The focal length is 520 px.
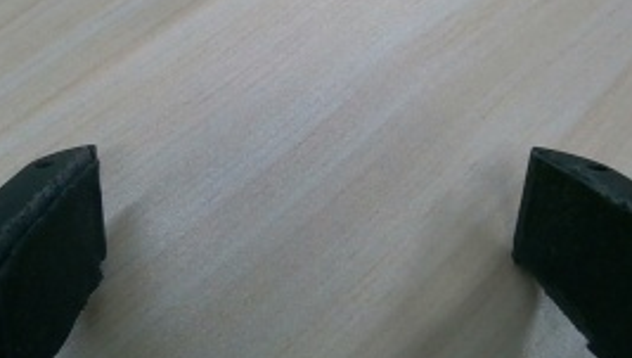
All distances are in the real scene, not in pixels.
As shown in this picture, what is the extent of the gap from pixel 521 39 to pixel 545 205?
6.5 centimetres

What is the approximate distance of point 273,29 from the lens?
13.5cm

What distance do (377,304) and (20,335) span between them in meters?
0.070

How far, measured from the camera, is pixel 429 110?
0.424 ft

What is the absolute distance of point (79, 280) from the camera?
0.082 m

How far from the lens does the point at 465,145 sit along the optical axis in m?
0.126

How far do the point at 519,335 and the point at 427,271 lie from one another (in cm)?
2.2

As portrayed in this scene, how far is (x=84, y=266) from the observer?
8.4 centimetres

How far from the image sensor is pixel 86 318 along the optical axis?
0.343ft

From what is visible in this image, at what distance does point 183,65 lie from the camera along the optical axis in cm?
12.8

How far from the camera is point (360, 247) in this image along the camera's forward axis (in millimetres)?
115

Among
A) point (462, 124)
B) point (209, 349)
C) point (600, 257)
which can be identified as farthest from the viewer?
point (462, 124)

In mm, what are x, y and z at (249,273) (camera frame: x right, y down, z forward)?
(-14, 20, 111)

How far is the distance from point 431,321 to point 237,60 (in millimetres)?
77

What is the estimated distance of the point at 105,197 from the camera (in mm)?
114

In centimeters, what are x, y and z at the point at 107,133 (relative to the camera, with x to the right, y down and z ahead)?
(-5.1, -1.1, 12.0)

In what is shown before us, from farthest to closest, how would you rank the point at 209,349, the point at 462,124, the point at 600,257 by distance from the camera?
the point at 462,124 → the point at 209,349 → the point at 600,257

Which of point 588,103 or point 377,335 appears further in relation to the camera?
point 588,103

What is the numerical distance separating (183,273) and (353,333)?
0.123ft

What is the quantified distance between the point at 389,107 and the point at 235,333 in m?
0.064

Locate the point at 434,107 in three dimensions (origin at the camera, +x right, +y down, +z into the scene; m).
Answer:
(0.029, -0.018, 0.130)

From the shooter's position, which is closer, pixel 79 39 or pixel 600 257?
pixel 600 257

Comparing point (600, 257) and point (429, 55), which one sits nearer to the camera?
point (600, 257)
